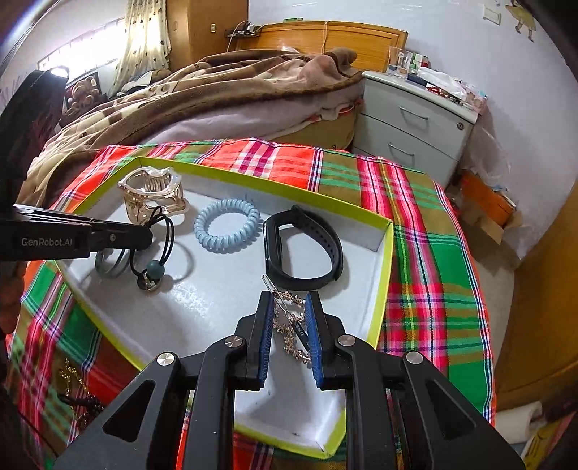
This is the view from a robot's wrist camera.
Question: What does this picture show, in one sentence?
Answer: It shows black robotic grippers working over a tray of hair accessories and bands on a plaid cloth in a bedroom.

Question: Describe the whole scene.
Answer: A white tray with a green rim sits on a plaid cloth and holds a few hair accessories and a black band, with black gripper parts reaching in from the left and bottom. Behind it are a bed with a brown blanket and a grey set of drawers. A curtain hangs by a bright window at the upper left.

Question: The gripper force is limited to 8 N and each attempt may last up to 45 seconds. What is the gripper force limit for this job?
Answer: The gripper force limit is 8 N.

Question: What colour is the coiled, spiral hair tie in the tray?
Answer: The coiled hair tie is light blue.

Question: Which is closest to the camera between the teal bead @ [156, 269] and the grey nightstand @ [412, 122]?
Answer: The teal bead

